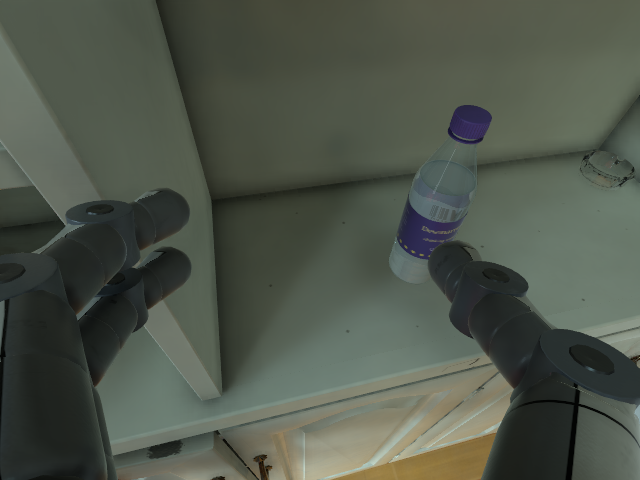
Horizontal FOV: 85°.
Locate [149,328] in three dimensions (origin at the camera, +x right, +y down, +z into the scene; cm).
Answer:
(-11.1, 5.8, 22.7)

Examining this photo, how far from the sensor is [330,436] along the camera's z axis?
0.547 metres

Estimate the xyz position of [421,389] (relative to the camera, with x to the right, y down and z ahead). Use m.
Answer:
(0.130, 0.191, 0.446)

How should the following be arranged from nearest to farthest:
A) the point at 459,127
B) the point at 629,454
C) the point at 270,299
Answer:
1. the point at 629,454
2. the point at 459,127
3. the point at 270,299

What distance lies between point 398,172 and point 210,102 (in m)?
0.316

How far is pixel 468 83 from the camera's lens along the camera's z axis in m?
0.487

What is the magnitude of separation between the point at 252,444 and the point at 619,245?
588 mm

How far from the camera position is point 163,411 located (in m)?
0.345

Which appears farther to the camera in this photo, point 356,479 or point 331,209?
point 356,479

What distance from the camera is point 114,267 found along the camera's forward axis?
0.294 feet

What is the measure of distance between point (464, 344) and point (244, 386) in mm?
250

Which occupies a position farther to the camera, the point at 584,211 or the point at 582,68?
the point at 584,211

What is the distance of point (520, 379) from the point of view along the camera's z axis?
84 millimetres

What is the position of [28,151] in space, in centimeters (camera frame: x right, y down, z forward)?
(-10.2, -3.1, 12.3)

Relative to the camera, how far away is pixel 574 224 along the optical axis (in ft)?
1.746

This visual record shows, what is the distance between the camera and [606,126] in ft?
2.035

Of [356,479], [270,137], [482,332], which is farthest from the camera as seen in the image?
[356,479]

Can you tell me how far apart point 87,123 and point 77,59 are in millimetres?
26

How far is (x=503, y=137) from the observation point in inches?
22.90

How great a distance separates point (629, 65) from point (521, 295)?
2.161 ft

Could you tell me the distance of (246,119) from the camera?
0.450 m

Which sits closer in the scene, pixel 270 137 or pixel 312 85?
pixel 312 85

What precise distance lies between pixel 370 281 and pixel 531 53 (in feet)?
1.246
